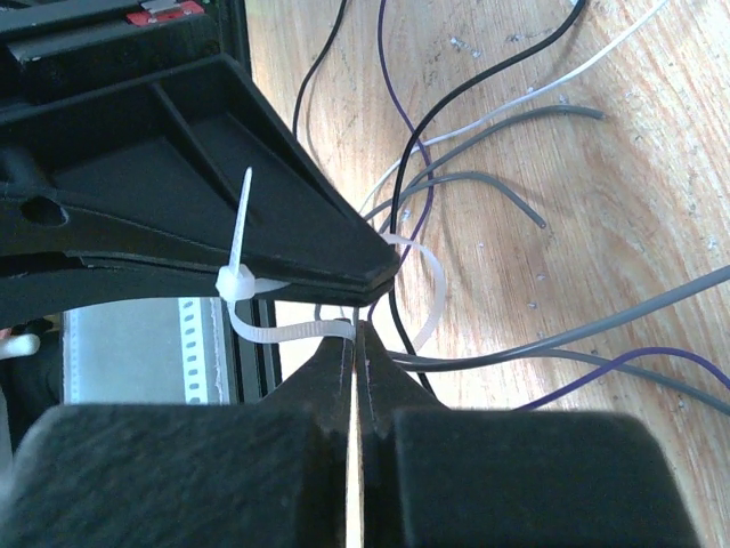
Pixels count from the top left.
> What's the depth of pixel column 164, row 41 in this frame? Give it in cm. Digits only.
11.7
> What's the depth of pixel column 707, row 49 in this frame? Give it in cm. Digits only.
13.6
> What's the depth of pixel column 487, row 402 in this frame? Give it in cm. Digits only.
18.2
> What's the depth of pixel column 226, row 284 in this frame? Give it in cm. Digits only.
10.8
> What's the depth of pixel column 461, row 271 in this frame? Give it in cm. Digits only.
19.4
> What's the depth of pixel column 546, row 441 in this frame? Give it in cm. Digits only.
3.1
